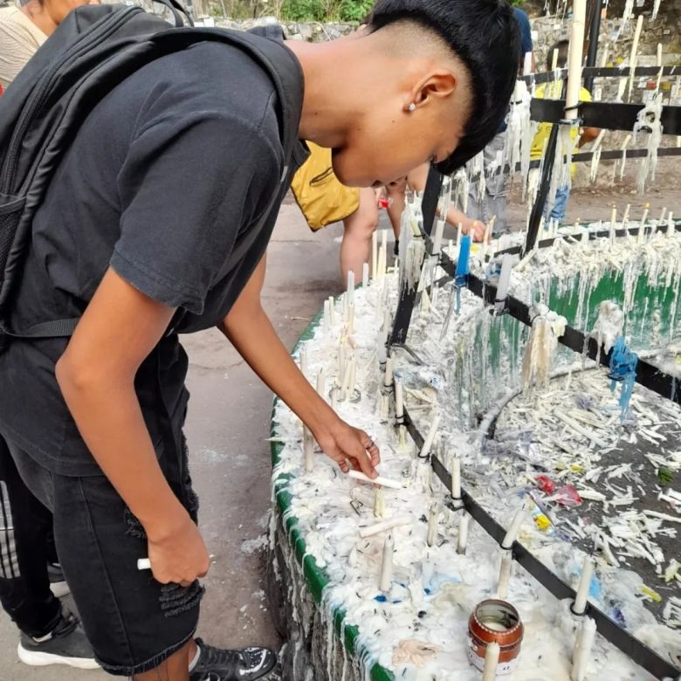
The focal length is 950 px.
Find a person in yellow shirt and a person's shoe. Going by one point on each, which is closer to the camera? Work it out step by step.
Person in yellow shirt: at (546, 127), depth ~ 430.9 cm
Person's shoe: at (58, 646), depth ~ 221.5 cm
Comparison: 221.5 < 430.9
Closer: person's shoe
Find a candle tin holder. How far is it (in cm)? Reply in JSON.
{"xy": [495, 631], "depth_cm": 156.4}
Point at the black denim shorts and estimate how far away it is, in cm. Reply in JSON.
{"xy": [113, 571], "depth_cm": 161.4}
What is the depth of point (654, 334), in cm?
359.8
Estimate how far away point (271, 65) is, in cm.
135.5
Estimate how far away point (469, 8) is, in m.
1.463
